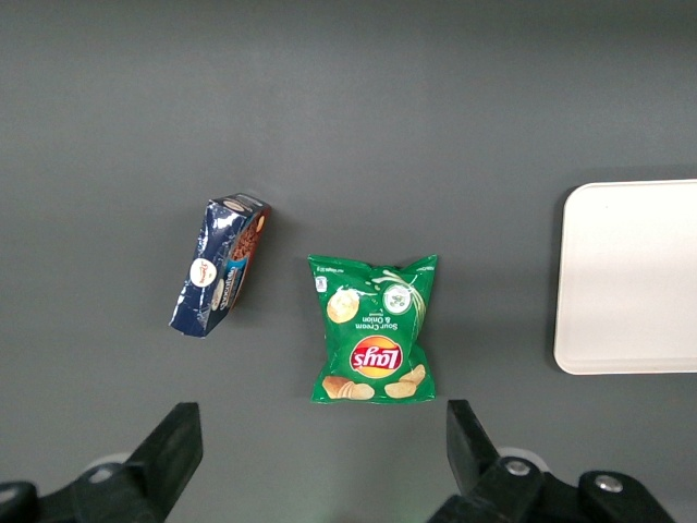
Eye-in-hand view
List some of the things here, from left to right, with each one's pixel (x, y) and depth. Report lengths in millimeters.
- dark blue snack box: [232, 227]; 449 mm
- green chip bag: [374, 316]; 513 mm
- white rectangular tray: [627, 299]; 566 mm

